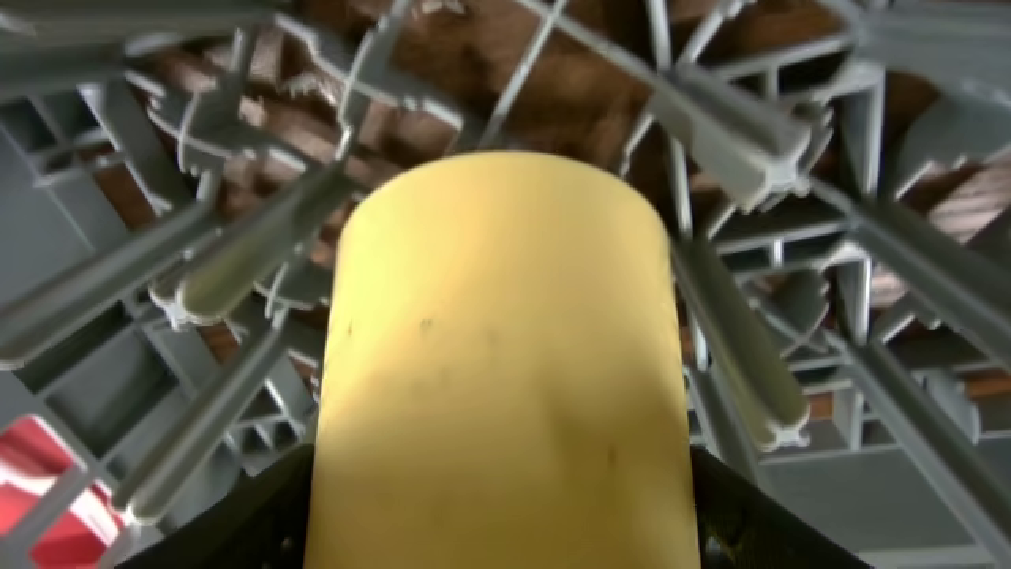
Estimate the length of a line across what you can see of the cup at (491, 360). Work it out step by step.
Actual size ~ 6.1 cm
Endpoints: (324, 360), (681, 360)
Size in pixels = 681 - 324 = 357 px
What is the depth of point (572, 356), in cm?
7.3
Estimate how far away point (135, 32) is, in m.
0.107
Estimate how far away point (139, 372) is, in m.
0.202
